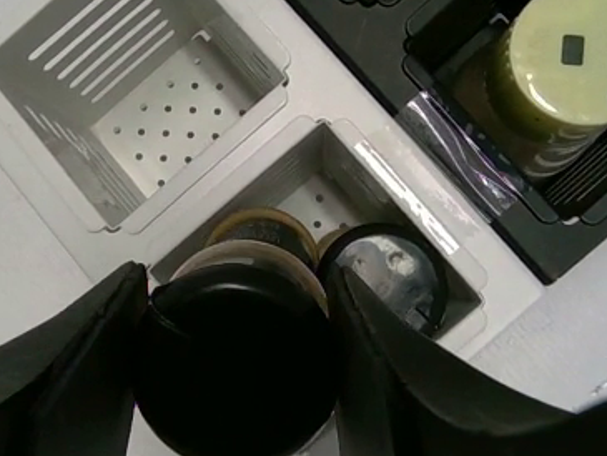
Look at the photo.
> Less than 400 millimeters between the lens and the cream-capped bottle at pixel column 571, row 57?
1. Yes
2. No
1
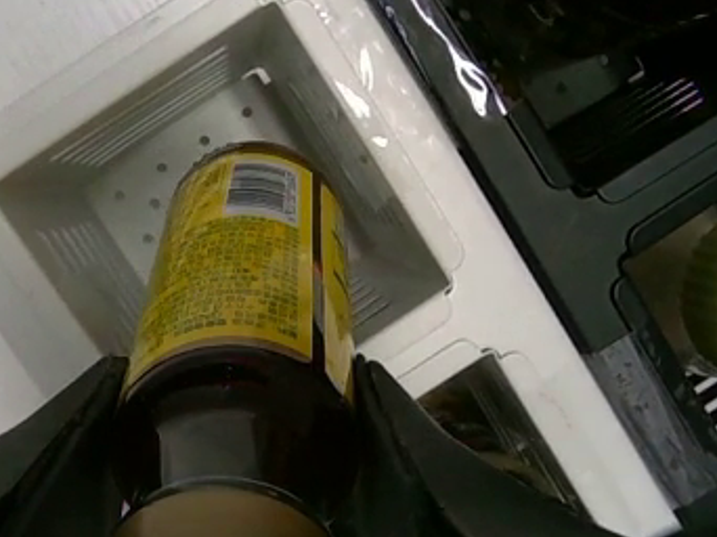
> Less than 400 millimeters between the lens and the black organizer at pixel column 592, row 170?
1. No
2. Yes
2
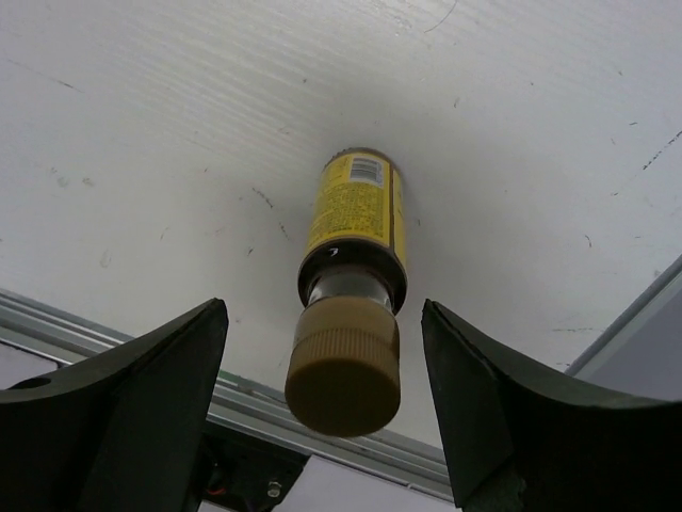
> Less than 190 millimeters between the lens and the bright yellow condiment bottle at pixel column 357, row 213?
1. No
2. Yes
2
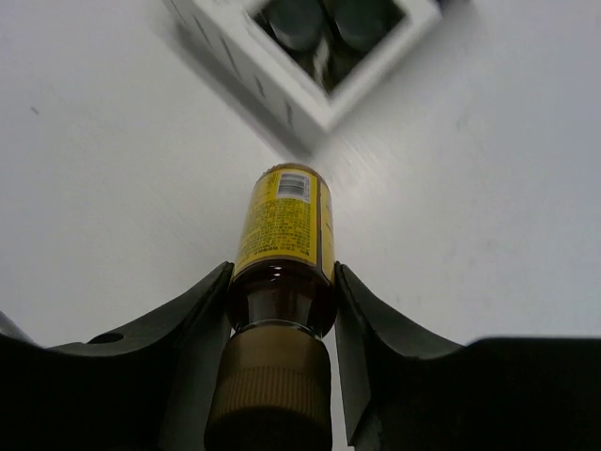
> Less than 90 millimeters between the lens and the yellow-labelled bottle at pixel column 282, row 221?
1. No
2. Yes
1
